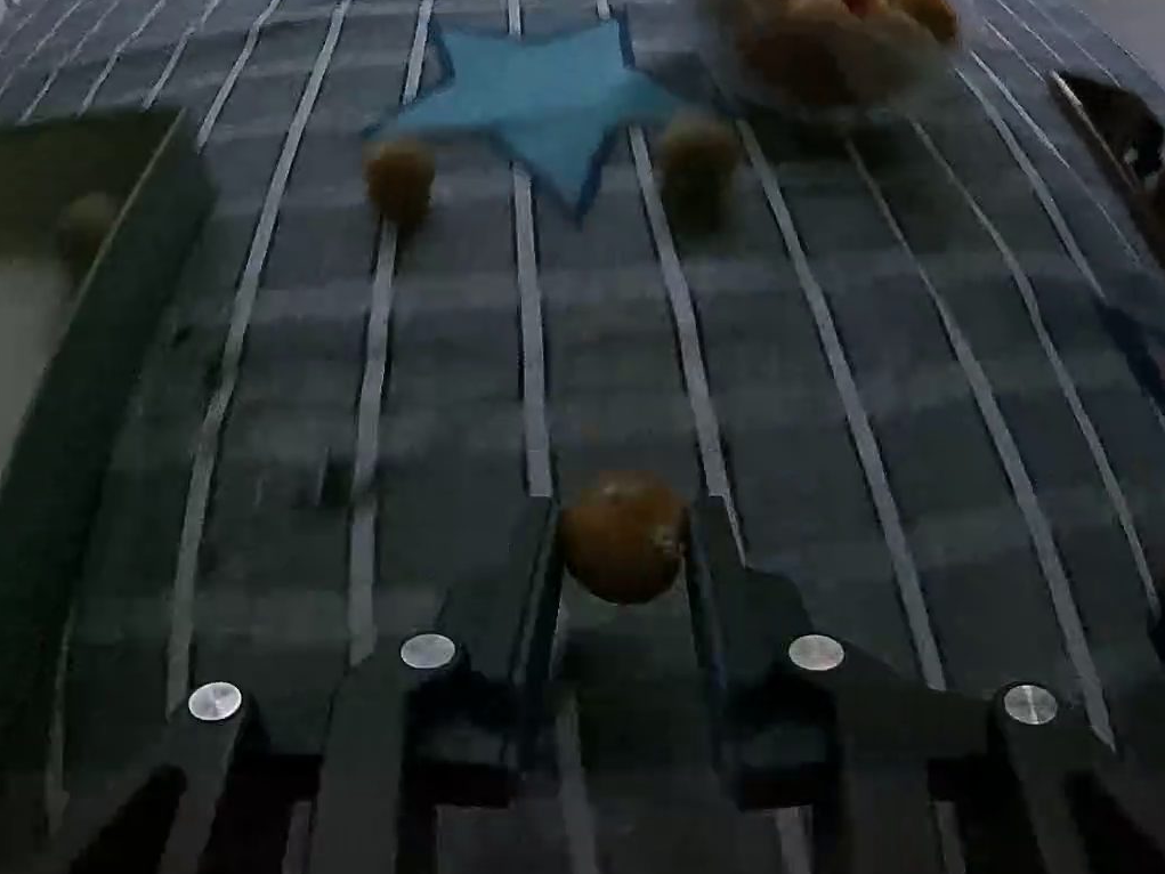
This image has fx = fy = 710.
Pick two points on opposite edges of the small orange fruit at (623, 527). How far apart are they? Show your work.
Real size: about 2.3 cm
Endpoints: (623, 472), (623, 605)
Size in pixels = 605 - 472 = 133 px
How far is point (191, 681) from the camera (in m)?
0.112
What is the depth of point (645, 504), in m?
0.114
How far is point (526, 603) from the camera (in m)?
0.093
